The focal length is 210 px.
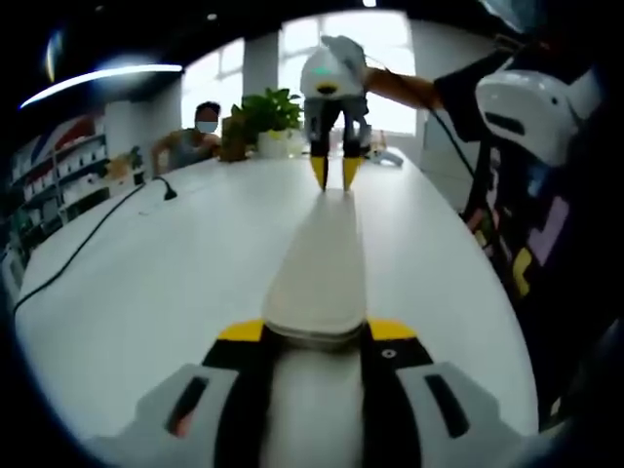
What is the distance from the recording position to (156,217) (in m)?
0.29

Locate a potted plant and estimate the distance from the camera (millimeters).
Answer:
[268, 117], 856 millimeters

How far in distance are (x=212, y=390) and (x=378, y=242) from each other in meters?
0.20

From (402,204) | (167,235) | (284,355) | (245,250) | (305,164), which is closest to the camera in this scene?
(284,355)

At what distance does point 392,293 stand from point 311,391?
0.10m

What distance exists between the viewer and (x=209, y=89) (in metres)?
2.58

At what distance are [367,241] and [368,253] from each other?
25 mm

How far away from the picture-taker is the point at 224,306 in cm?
13.4

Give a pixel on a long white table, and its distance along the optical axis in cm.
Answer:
(156, 273), 16.0 cm

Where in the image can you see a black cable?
(93, 229)

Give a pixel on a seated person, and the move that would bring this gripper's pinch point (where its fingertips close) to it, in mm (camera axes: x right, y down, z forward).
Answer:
(195,136), offset (-786, -660, 915)

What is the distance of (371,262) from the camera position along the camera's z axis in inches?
7.22

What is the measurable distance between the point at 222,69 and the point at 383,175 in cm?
364.6

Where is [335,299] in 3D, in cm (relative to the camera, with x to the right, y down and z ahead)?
(1.0, 3.8, 11.0)

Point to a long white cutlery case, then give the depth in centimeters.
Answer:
(322,263), 14.3 centimeters

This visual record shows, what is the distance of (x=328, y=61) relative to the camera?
0.16 meters

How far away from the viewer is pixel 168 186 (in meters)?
0.38

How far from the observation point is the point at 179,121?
9.832 feet

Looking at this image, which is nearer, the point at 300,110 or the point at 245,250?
the point at 245,250

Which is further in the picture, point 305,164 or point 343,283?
point 305,164

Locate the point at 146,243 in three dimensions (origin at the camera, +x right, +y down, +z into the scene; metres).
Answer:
(-0.243, 0.016, 0.214)

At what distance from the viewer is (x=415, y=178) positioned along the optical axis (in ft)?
1.70
